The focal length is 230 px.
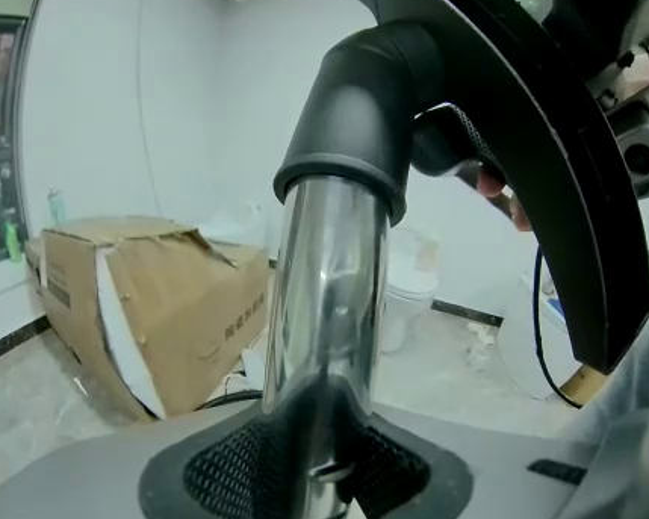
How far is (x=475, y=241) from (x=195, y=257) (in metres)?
1.740

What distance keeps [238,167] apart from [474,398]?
2271mm

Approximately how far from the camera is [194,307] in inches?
23.70

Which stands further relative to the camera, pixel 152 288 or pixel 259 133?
pixel 259 133

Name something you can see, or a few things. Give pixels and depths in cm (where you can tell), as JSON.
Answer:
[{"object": "cardboard box", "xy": [155, 298], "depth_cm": 47.1}, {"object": "nozzle", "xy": [391, 102]}, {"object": "vacuum wand", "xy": [324, 345]}]

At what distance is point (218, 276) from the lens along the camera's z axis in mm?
724

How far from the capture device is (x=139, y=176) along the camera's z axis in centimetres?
125.5

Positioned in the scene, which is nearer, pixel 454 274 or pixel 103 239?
pixel 103 239

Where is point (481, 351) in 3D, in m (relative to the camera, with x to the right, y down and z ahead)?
(0.988, 0.543, 1.210)

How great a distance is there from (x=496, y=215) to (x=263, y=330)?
172.4 cm

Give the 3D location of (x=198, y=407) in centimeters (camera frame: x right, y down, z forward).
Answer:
(-45.9, 54.3, 66.0)

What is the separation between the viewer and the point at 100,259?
0.347 meters

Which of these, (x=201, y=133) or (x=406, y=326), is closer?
(x=406, y=326)

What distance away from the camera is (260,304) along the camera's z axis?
3.536ft

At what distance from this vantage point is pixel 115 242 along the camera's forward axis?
0.381 m

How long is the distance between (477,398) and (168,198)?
7.755 ft

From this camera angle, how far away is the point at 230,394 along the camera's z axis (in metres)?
0.744

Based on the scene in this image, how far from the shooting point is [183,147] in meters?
1.528
